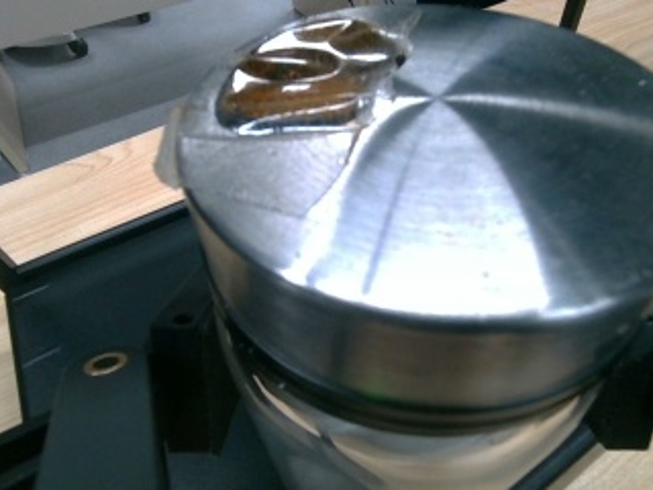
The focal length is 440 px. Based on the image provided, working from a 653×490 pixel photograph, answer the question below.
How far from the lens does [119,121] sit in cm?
144.0

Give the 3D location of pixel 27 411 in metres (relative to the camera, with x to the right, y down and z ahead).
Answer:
(-0.110, 0.061, 0.166)

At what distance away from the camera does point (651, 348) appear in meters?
0.068

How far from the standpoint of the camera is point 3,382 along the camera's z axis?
176 millimetres

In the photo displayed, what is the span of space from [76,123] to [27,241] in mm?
1441

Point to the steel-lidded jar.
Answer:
(443, 254)

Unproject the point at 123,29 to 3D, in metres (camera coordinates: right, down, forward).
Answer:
(-0.871, -0.927, 1.934)

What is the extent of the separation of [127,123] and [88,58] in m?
0.565

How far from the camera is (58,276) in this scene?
0.207m

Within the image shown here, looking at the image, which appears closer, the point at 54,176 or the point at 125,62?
the point at 54,176

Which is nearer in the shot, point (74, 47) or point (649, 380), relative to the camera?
point (649, 380)

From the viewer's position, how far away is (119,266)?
20.8cm

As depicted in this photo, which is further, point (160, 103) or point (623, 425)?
point (160, 103)

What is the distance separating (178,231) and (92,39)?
2070 millimetres

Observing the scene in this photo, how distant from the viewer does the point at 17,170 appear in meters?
1.251

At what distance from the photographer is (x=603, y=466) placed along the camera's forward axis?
0.449 feet

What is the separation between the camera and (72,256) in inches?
8.24
